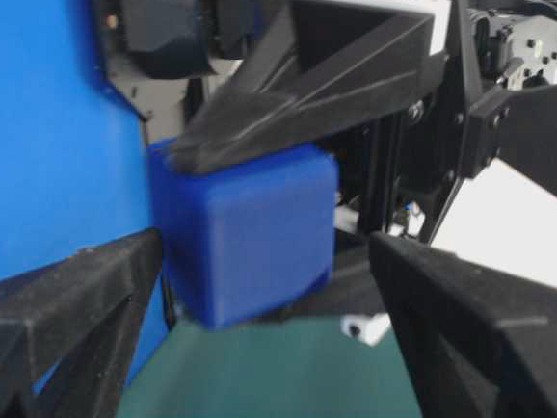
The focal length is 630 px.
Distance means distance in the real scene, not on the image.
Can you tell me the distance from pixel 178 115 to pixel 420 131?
19.73 inches

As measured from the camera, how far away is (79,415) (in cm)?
11.5

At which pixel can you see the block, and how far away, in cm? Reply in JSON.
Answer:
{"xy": [242, 233], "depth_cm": 15.5}

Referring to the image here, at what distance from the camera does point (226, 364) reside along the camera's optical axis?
2.288 feet

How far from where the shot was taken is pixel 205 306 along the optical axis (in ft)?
0.519

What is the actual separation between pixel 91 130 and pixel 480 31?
38.7cm

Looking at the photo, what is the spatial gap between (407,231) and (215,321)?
0.397 feet

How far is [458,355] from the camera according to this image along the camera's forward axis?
12.3 cm

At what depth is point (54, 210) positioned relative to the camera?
1.690 feet

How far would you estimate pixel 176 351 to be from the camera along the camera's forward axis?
70.7 cm

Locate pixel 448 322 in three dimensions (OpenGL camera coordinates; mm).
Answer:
(32, -21, -116)

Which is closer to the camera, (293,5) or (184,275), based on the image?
(184,275)

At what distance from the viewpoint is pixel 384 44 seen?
17.7 centimetres

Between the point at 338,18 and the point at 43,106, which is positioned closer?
the point at 338,18

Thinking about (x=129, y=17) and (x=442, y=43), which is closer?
(x=442, y=43)

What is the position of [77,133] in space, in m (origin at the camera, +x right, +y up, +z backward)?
(-0.171, 0.065, -0.536)

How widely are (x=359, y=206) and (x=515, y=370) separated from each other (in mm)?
150

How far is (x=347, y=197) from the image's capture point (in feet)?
0.858
